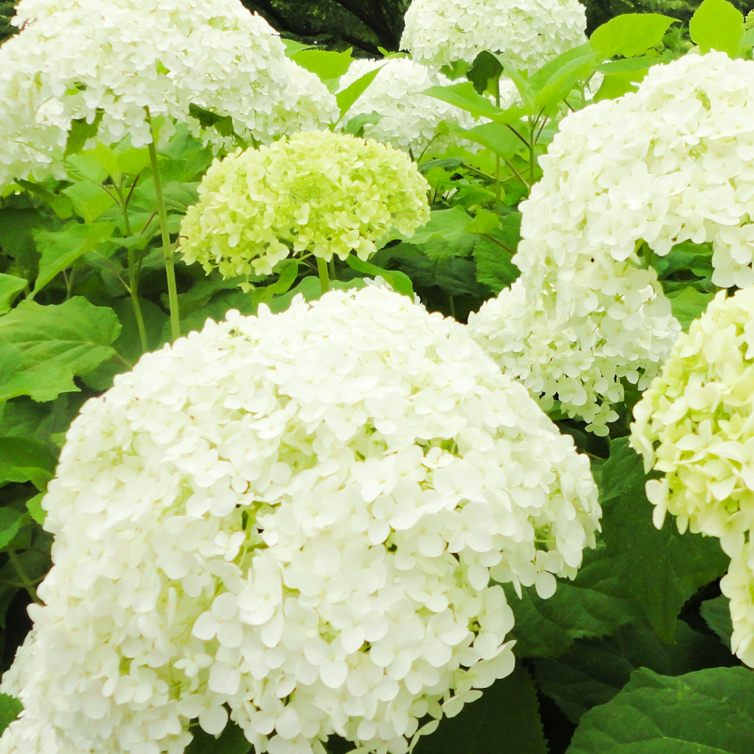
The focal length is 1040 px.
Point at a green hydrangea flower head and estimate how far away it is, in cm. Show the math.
Pixel: (301, 203)
Endpoints: (179, 229), (422, 179)
Apparent size = √((422 - 179)² + (229 - 179)²) = 248 px
Actual size ≈ 13.8 cm
Distance = focal length × actual size / apparent size = 1040 × 13.8 / 248 = 57.9 cm
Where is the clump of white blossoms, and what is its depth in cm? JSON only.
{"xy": [278, 552], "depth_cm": 34.2}
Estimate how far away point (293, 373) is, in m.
0.39
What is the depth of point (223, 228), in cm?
57.0
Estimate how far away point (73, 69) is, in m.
0.61
